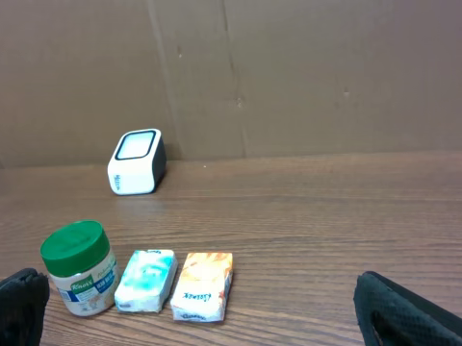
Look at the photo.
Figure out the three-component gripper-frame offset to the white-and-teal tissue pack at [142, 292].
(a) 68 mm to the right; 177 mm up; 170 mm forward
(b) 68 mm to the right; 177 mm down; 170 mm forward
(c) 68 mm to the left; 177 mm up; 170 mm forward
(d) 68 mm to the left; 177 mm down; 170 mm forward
d
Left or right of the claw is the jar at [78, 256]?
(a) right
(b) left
b
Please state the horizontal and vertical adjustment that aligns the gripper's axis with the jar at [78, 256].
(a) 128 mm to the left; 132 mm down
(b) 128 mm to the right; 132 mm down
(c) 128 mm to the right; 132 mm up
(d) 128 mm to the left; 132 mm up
a
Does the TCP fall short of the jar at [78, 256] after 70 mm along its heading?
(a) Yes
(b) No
a
